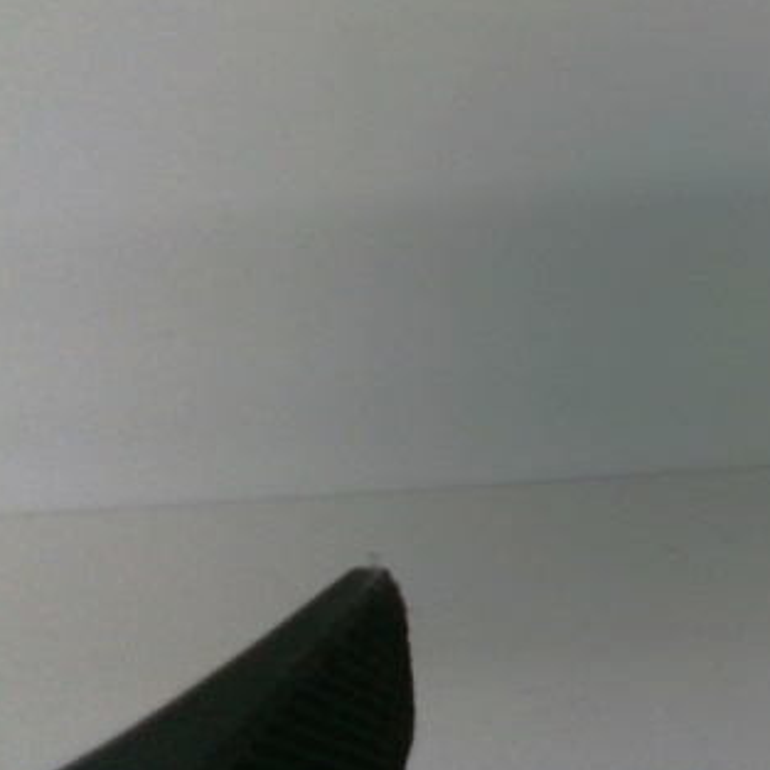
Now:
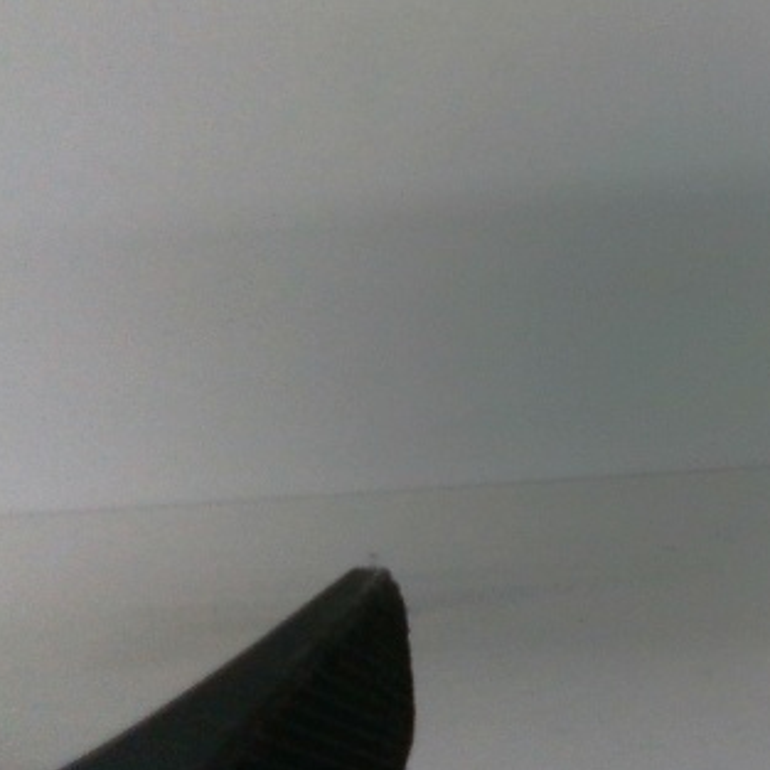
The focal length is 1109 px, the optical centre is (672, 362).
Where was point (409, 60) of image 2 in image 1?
[409, 58]
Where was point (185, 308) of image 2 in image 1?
[184, 307]
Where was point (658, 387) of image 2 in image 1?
[658, 387]
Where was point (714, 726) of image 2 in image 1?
[716, 726]
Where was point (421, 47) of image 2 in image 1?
[421, 46]
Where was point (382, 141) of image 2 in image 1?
[382, 140]
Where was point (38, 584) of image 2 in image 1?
[35, 584]
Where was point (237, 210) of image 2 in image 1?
[236, 209]
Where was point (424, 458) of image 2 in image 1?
[423, 458]
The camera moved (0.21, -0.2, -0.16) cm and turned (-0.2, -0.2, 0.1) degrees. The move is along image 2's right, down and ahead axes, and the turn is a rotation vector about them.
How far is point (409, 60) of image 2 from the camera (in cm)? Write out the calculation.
Same point in image 1: (409, 58)
Lens distortion: small
Without the rotation = (409, 58) rotated by (0.2, 0.2, -0.1) degrees = (412, 55)
Disparity in y = 55 − 60 = -5 px, too small to triangulate
Depth by eye ≈ 59.7 cm
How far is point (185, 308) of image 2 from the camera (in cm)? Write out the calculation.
Same point in image 1: (184, 307)
Lens distortion: small
Without the rotation = (184, 307) rotated by (0.2, 0.2, -0.1) degrees = (188, 304)
Disparity in y = 304 − 308 = -4 px, too small to triangulate
Depth by eye ≈ 65.1 cm
